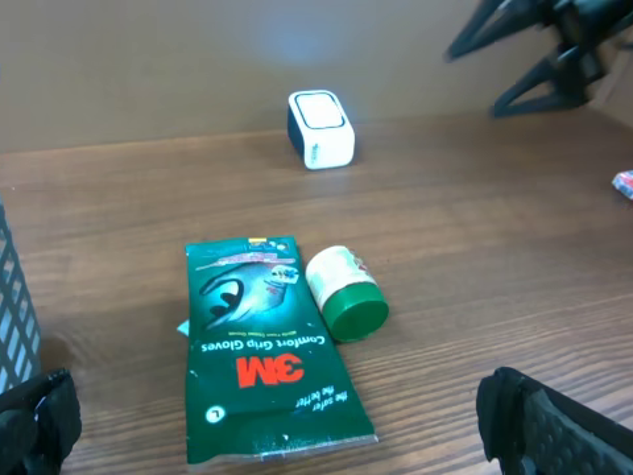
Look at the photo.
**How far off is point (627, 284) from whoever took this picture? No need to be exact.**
58 centimetres

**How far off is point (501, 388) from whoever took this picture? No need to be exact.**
9 centimetres

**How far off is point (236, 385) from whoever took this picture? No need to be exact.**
34 centimetres

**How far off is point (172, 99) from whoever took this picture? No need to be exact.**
71 centimetres

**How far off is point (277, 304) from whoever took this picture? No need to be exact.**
43 centimetres

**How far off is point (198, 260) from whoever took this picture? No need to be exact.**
49 centimetres

